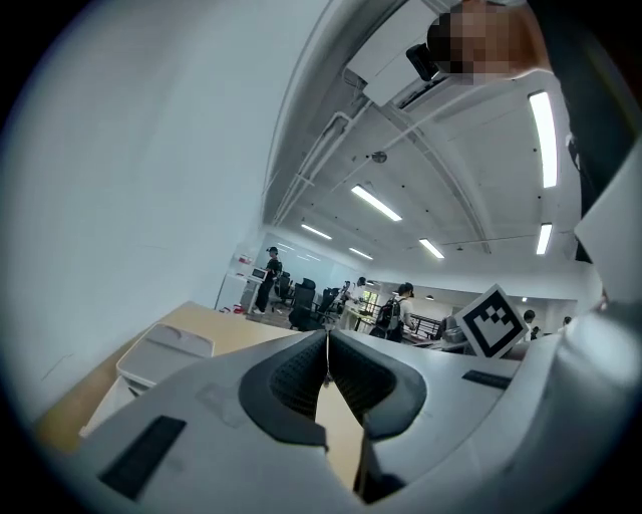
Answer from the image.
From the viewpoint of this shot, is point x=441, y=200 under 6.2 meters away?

yes

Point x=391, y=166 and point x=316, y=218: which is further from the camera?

Between point x=316, y=218 and point x=391, y=166, the one that lies farther from the camera is point x=316, y=218.

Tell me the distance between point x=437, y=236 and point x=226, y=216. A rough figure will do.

The estimated distance from point x=226, y=216 to point x=437, y=236 is 5.0 meters.

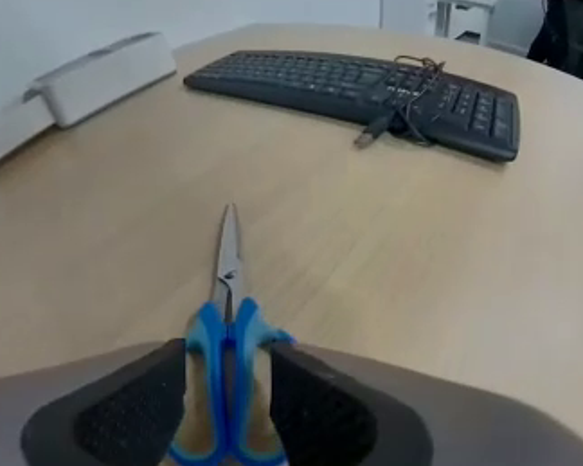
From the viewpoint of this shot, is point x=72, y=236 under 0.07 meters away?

no

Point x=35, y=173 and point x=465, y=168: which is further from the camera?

Between point x=465, y=168 and point x=35, y=173, the one that lies farther from the camera is point x=35, y=173.

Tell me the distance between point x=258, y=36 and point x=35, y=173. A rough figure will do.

The estimated distance from point x=35, y=173 to point x=258, y=36 is 0.6 meters.

